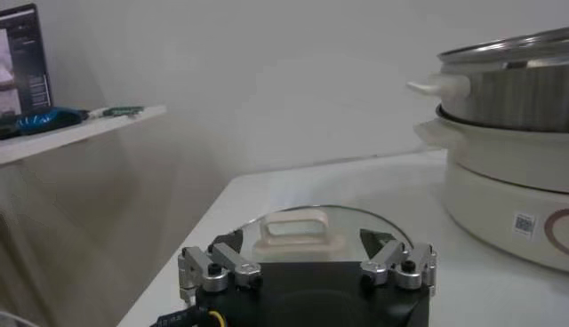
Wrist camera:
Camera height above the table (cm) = 23.1
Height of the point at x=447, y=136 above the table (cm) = 12.8
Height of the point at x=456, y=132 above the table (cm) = 13.3
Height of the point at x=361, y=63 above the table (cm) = 21.5
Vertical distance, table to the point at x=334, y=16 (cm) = 31.7
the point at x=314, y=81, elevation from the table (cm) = 19.4
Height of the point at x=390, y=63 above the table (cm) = 20.5
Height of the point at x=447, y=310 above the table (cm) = 0.0
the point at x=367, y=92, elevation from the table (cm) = 15.2
